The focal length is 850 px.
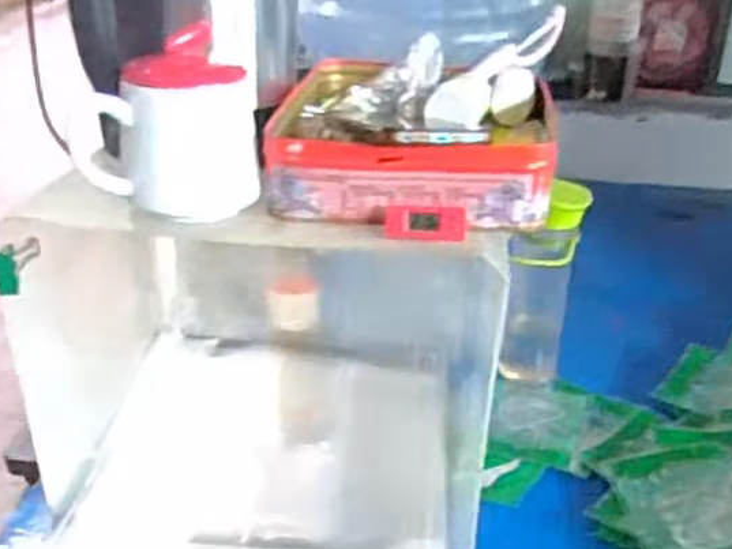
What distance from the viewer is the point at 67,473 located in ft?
2.396

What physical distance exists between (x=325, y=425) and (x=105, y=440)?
27.3 centimetres

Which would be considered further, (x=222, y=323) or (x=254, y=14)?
(x=222, y=323)

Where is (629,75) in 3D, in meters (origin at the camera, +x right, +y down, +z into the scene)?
(0.402, -0.295, 1.359)

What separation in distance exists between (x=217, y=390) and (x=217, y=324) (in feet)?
0.250

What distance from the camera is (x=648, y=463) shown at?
2.530ft

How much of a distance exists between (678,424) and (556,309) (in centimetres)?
17.4

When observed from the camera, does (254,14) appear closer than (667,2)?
Yes

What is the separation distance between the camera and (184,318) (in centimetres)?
93.5

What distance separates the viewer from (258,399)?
38.50 inches

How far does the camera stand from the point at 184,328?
3.071 ft

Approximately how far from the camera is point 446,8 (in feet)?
2.722

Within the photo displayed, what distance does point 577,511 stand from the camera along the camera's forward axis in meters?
0.728

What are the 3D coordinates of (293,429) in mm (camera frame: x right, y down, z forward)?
(-86, 186, 985)

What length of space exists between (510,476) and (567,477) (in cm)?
5.4

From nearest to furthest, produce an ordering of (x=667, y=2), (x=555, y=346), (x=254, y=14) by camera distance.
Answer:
1. (x=254, y=14)
2. (x=555, y=346)
3. (x=667, y=2)

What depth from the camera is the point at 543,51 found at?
31.69 inches

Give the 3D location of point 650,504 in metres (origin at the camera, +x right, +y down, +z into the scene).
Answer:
(0.248, 0.203, 0.721)

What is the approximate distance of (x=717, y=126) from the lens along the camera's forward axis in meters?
1.298

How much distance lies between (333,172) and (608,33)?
921 mm

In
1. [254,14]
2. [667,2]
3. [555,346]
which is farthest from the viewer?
[667,2]

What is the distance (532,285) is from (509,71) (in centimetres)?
23.9
